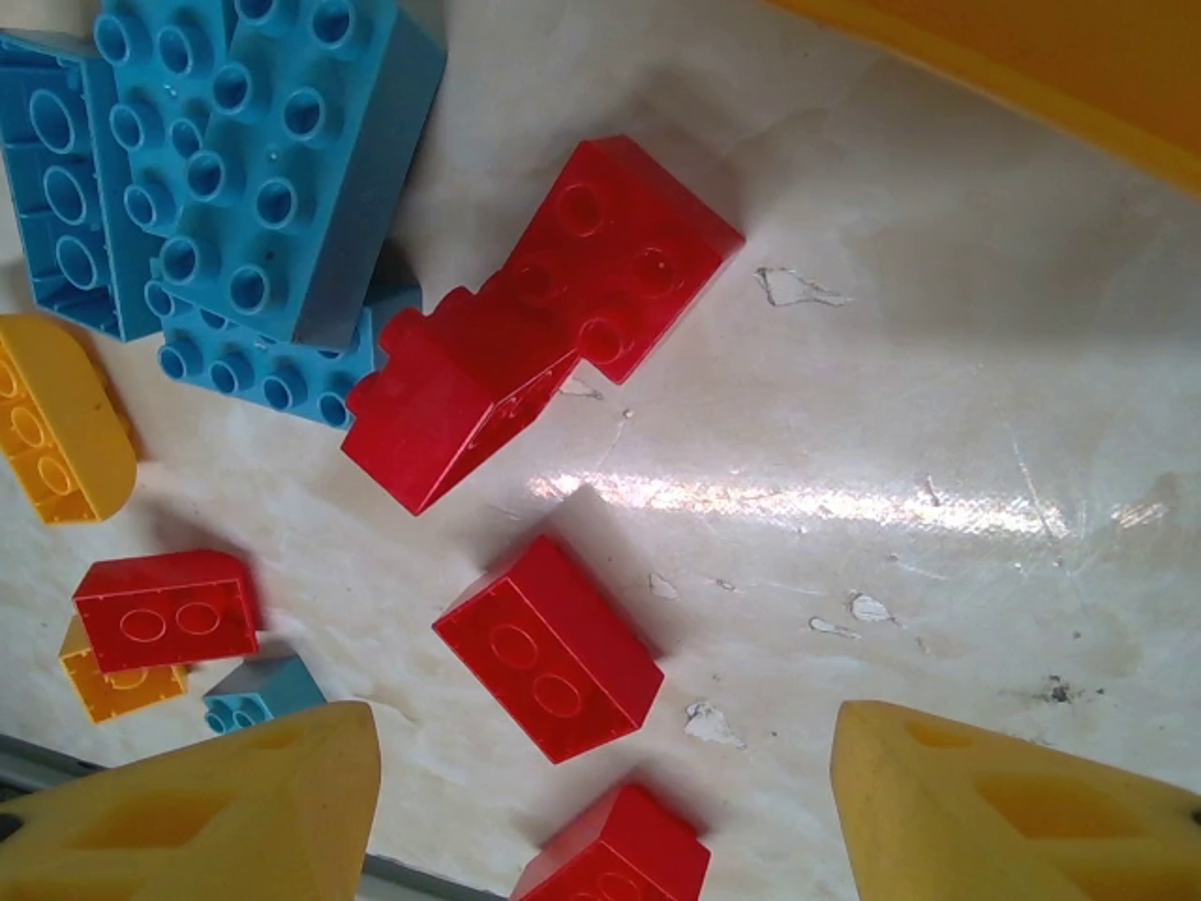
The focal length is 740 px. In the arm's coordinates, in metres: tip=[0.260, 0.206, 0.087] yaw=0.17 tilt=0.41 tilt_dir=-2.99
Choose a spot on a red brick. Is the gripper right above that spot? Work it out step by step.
Red brick: at (548, 648)
Spot straight below the gripper: (750, 478)
Offset right in the picture ≈ -0.039 m
Offset up in the picture ≈ -0.041 m
Picture right, in the arm's axes = (cos(yaw), sin(yaw)) = (cos(0.17), sin(0.17)) = (0.986, 0.169)
Picture up, in the arm's axes = (-sin(yaw), cos(yaw)) = (-0.169, 0.986)
Move = offset right · picture right + offset up · picture up = -0.039 · (0.986, 0.169) + (-0.041) · (-0.169, 0.986) = (-0.032, -0.047) m
Goal = tip + move = (0.260, 0.206) + (-0.032, -0.047) = (0.228, 0.159) m
Length of the move = √((-0.032)² + (-0.047)²) = 0.057 m
Lined up (within 0.02 m)? 0.057 ≥ 0.02, so no
